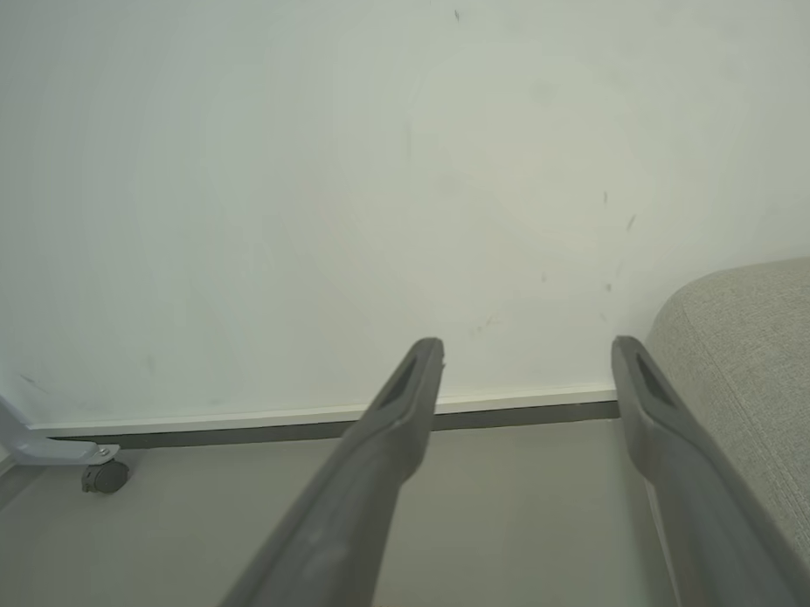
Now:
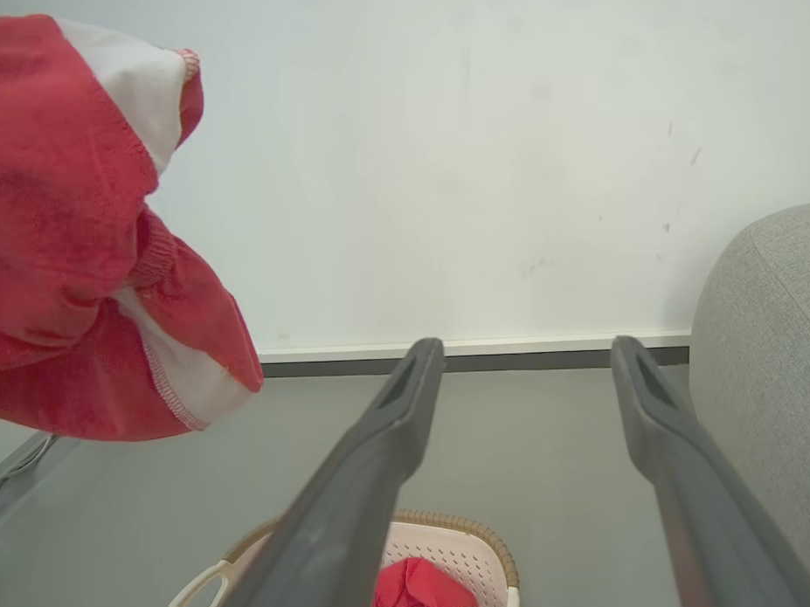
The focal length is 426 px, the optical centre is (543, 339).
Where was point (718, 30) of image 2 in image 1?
[643, 109]
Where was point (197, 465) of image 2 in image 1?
[116, 547]
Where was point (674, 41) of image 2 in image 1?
[602, 119]
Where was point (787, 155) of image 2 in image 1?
[714, 221]
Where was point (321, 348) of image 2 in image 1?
[258, 413]
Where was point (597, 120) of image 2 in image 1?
[533, 189]
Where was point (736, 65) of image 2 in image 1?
[661, 142]
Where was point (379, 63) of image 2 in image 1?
[315, 133]
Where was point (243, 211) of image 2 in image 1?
[173, 275]
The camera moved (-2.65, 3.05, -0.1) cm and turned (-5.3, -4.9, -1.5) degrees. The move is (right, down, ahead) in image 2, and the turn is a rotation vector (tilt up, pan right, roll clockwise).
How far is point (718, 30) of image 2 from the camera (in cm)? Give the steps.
In image 1: (643, 109)
Lens distortion: too large to triangulate
Estimated depth ≈ 43.9 cm
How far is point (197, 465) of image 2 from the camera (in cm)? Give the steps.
In image 1: (116, 547)
Lens distortion: too large to triangulate
Estimated depth ≈ 70.8 cm
